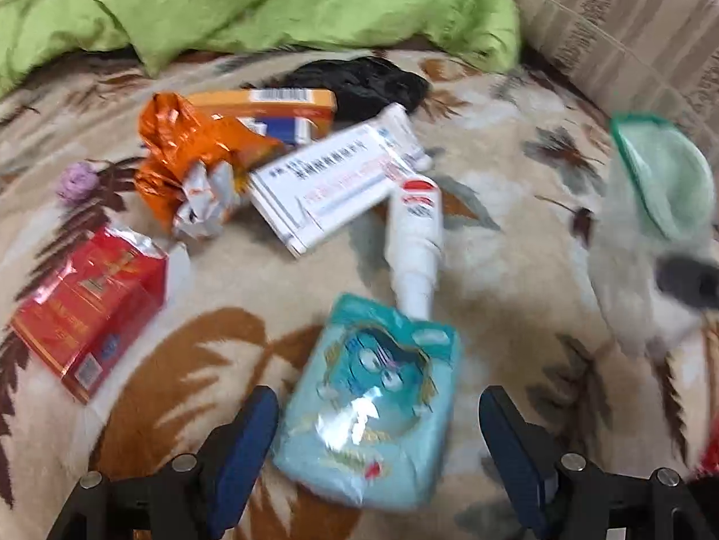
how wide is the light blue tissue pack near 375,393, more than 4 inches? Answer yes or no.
no
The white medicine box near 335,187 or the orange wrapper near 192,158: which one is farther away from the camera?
white medicine box
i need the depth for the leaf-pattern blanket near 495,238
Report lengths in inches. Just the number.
8.7
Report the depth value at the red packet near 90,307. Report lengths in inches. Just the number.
4.4
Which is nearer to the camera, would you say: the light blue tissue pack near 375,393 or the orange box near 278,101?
light blue tissue pack
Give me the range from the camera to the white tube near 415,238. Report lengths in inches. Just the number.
6.8
